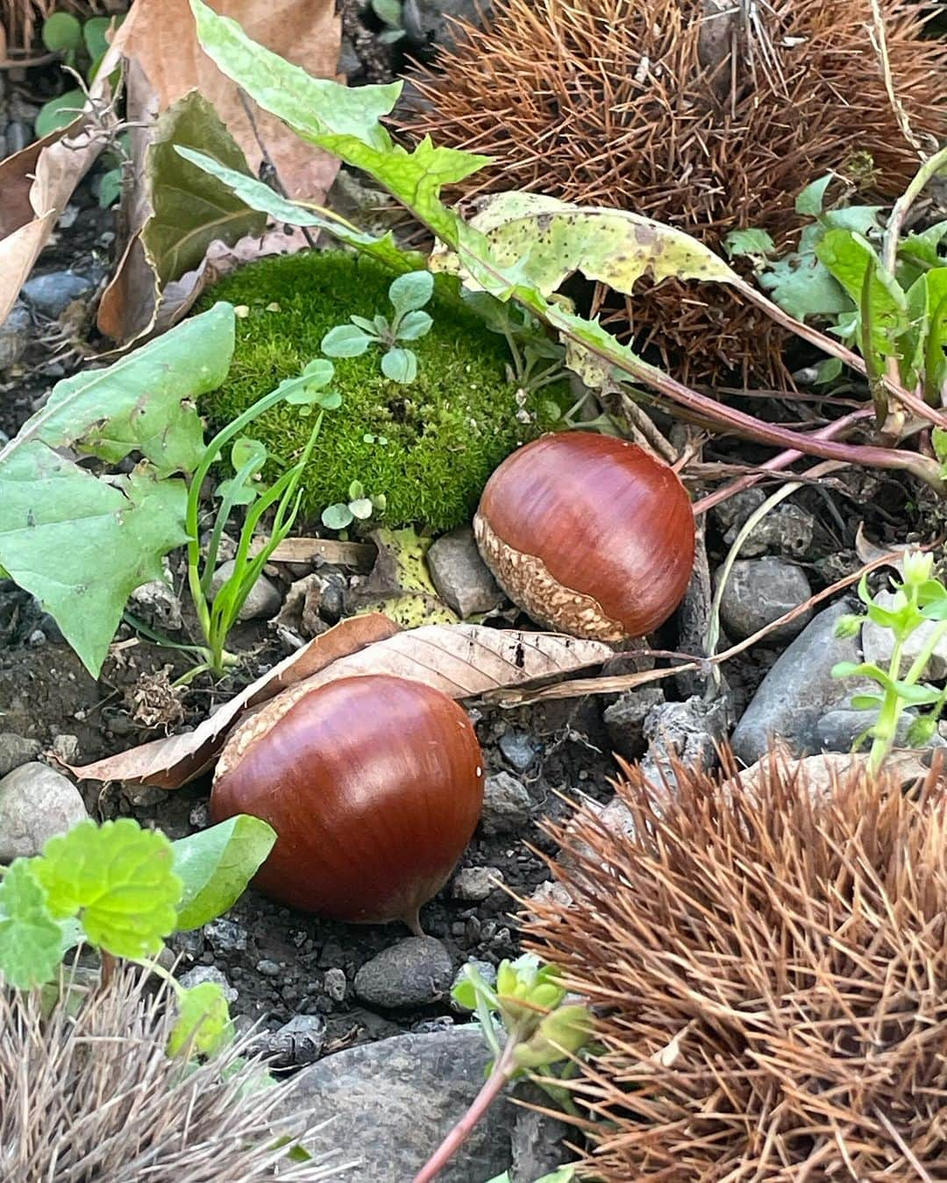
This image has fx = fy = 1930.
[request] Tell me how far into the scene the brown chestnut @ 355,795 sits, measured from the camera. (in centimeters)
[reply] approximately 23 cm
[request] How much is the distance from the brown chestnut @ 355,795 to the gray rock @ 798,690, in centimeters?
[reply] approximately 6 cm
[request] What's the z-distance of pixel 717,637 from the camera, in centimeters?
[reply] approximately 26 cm
[request] Are the camera and the curled dry leaf @ 359,655 separated by more than 20 cm?
[reply] yep
